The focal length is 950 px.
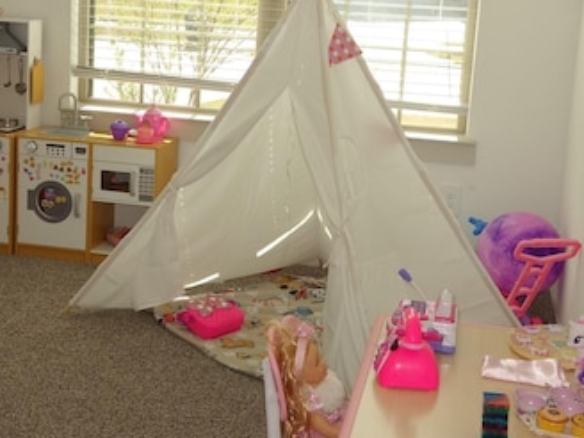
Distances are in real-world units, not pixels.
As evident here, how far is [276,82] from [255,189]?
79cm

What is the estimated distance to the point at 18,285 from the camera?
14.2ft

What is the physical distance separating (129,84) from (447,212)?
2.23 m

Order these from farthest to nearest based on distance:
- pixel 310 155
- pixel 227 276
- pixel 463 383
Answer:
1. pixel 227 276
2. pixel 310 155
3. pixel 463 383

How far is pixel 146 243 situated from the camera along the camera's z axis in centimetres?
383

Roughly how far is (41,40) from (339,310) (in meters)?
2.55

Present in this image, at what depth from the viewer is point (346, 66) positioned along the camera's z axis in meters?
3.46

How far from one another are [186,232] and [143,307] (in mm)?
354

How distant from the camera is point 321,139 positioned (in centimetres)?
339

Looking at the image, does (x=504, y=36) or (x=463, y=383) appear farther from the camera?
(x=504, y=36)

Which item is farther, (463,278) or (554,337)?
(463,278)

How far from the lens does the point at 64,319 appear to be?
396 cm

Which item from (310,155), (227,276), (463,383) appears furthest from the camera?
(227,276)

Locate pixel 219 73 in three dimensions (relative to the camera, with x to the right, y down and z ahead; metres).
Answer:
(-0.37, -0.75, 4.89)

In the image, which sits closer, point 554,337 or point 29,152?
point 554,337

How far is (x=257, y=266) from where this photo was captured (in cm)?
443

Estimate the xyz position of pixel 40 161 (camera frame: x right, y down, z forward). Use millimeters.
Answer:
(-1238, -286, 4671)

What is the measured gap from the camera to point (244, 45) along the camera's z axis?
15.9 feet

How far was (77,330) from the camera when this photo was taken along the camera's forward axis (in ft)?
12.6

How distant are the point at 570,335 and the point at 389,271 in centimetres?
113

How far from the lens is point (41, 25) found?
4.90 m

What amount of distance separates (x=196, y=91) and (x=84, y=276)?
1144 mm

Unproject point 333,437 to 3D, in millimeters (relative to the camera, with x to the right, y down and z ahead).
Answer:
(102, 527, 2344)
